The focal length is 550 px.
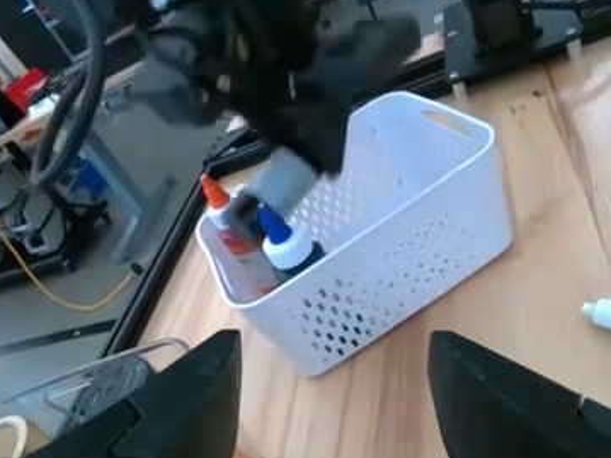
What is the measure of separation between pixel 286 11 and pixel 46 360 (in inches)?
93.32

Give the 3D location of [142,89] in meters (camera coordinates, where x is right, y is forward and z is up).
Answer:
(-0.084, 0.283, 0.071)

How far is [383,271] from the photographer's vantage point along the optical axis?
346mm

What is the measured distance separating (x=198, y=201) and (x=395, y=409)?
40.0 centimetres

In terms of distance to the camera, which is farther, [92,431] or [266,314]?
[266,314]

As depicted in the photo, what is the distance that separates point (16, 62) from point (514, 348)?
5.045m

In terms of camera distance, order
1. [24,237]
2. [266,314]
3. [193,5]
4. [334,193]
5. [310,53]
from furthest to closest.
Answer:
[24,237] → [334,193] → [266,314] → [310,53] → [193,5]

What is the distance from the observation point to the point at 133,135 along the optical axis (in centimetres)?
410.4

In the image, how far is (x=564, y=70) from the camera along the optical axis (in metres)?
0.515

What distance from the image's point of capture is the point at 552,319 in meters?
0.318

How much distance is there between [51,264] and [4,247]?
0.903ft

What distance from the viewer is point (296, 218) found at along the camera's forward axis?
0.451 metres

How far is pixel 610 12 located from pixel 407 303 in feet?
1.156

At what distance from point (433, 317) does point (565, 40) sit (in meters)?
0.312

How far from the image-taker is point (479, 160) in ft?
1.065

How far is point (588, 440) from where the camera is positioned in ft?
0.207

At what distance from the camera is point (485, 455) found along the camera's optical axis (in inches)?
3.20

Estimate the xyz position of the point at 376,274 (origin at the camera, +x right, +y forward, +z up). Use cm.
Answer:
(4.4, 34.5, -2.9)

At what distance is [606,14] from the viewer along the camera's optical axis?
515 mm

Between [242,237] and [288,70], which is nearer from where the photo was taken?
[288,70]

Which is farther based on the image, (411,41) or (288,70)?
(288,70)

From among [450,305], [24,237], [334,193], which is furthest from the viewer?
[24,237]

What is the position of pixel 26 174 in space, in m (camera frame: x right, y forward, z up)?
(-1.436, 2.801, 0.279)
